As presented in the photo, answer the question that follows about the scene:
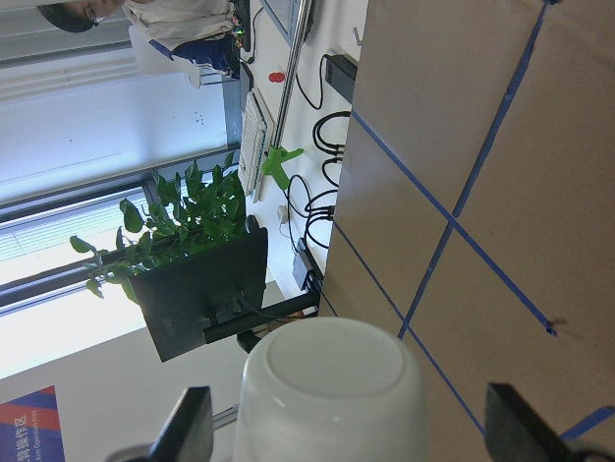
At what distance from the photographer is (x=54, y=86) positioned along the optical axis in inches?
126.44

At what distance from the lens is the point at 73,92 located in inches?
129.80

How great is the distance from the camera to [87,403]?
230.8 cm

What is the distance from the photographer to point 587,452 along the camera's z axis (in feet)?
0.338

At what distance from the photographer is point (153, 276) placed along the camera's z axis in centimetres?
95.9

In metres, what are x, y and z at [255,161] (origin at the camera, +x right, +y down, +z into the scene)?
(-0.150, -0.202, 1.335)

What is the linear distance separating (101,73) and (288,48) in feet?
9.314

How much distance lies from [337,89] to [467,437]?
0.583m

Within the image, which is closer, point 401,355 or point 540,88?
point 401,355

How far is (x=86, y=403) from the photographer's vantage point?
2308 millimetres

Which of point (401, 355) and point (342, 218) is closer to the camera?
point (401, 355)

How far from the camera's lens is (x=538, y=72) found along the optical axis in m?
0.377

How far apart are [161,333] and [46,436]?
1.553m

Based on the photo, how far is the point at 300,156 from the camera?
1098 mm

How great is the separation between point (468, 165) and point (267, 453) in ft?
1.372

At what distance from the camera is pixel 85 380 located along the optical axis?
7.820 ft

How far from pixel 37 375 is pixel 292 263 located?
1.819 meters

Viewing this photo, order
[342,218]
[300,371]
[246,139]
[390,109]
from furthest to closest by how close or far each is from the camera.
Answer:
[246,139], [342,218], [390,109], [300,371]

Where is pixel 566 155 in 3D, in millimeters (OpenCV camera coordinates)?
(215, -63, 377)

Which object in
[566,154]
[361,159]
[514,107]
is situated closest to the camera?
[566,154]

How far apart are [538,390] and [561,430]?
0.144ft

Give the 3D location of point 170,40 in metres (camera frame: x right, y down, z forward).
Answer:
(-0.435, -0.604, 1.455)
